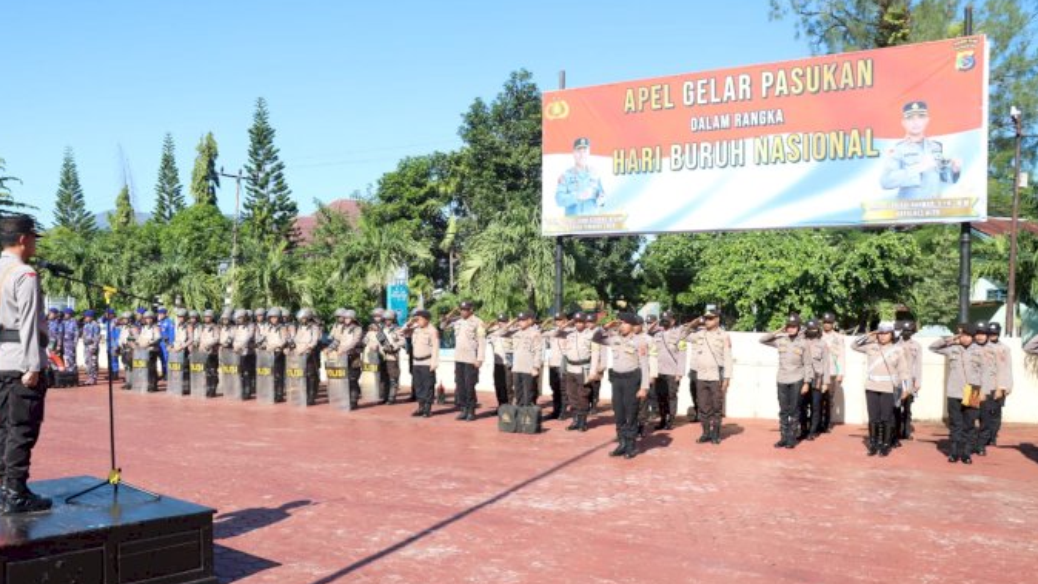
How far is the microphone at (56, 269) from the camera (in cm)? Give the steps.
Opposite edges: (35, 264), (72, 273)
True size parallel to the image plane ≈ 26.1 cm
Size in the image = sqrt((72 - 35)^2 + (273 - 264)^2) = 38 px
Focal length ≈ 950 px
Distance = focal length * true size / size in the image = 950 * 26.1 / 38 = 652.5 cm
